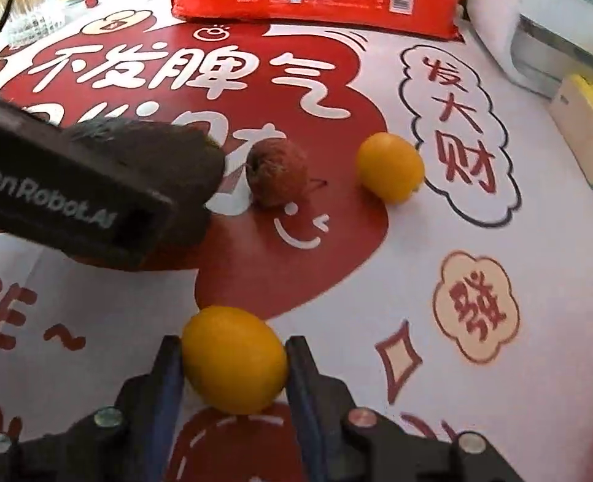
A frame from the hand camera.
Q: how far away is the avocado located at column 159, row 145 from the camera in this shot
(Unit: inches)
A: Measured from the camera, the avocado located at column 159, row 145 is 5.4 inches away.
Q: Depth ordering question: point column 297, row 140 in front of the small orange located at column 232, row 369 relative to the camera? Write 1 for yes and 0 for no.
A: 0
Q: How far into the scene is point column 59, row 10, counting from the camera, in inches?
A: The depth of point column 59, row 10 is 12.1 inches.
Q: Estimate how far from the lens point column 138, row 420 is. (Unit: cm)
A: Seen from the camera, point column 138, row 420 lies at a depth of 7.0 centimeters.
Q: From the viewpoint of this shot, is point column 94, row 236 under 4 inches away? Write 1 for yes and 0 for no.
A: 1
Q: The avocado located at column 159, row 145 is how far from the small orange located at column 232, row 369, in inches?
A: The distance of the small orange located at column 232, row 369 from the avocado located at column 159, row 145 is about 3.5 inches.
